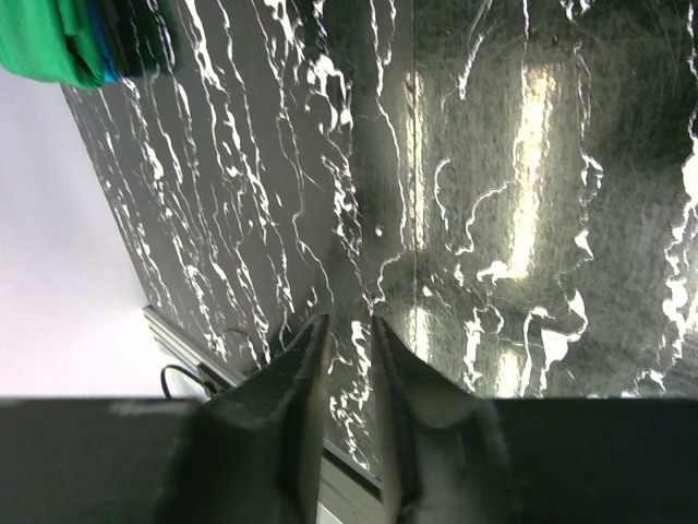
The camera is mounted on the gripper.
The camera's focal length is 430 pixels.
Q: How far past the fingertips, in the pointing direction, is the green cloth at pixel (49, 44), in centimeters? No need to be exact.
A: In the gripper's forward direction, the gap from the tips to the green cloth at pixel (49, 44) measures 31 centimeters.
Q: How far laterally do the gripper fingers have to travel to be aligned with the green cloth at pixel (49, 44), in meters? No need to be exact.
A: Measured sideways from the fingers, the position of the green cloth at pixel (49, 44) is 0.26 meters left.
